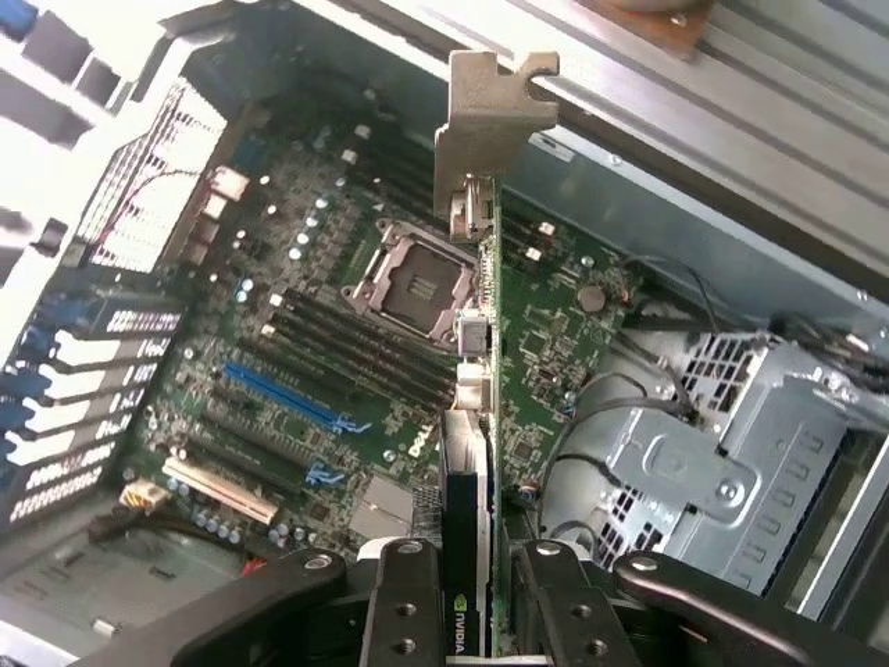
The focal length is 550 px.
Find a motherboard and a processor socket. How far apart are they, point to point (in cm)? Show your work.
Motherboard: at (285, 434), depth ≈ 40.2 cm
Processor socket: at (414, 285), depth ≈ 39.9 cm
Difference in the image plane ≈ 14.5 cm
Depth difference = 40.2 - 39.9 = 0.3 cm
Straight-line distance = √(difference in the image plane² + depth difference²) = √(14.5² + 0.3²) = 14.5 cm
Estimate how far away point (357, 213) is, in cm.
39.4
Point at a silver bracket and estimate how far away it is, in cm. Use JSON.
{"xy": [495, 117], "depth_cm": 11.8}
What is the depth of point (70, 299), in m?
0.279
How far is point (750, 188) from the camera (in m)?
0.426
